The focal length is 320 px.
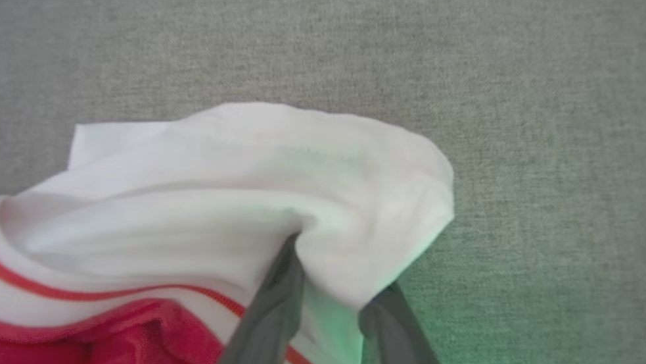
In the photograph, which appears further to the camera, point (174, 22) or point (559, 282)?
point (174, 22)

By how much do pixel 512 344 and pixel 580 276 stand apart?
0.098ft

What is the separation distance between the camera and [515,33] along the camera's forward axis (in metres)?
0.116

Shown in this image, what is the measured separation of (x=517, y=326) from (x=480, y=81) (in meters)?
0.080

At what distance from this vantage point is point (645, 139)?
4.14 inches

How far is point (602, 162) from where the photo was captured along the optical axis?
10.4cm

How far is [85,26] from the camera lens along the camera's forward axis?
0.128m

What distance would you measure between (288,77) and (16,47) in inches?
4.55

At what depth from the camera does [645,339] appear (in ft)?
0.304

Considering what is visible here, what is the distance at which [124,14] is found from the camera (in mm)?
128

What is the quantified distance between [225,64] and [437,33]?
0.078 metres

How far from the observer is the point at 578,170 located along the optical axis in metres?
0.104

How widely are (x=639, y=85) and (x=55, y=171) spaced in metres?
0.208

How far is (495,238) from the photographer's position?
0.100 m

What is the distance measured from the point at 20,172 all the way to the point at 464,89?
161mm

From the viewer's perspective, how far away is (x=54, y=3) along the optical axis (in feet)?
0.435

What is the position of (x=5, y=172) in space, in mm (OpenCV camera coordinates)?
(-116, -3, 116)

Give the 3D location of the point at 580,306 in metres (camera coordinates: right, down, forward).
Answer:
(0.078, 0.038, 0.095)

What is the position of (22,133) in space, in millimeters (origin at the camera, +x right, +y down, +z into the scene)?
(-112, -18, 119)
